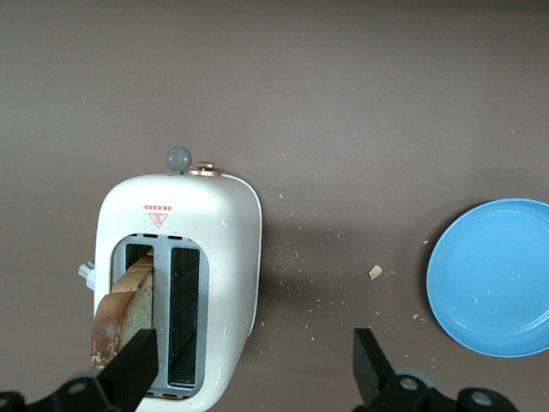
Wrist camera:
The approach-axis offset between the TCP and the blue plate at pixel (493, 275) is 254 millimeters.
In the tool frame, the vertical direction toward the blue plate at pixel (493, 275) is down.
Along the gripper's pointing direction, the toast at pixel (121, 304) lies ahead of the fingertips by 80 millimeters.
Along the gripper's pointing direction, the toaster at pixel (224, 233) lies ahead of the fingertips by 122 millimeters.
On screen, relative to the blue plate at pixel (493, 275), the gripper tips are lower.
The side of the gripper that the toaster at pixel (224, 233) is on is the left.
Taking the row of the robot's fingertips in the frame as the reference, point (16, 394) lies below it.
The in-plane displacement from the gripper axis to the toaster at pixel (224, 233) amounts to 35 millimeters left and 32 millimeters up.
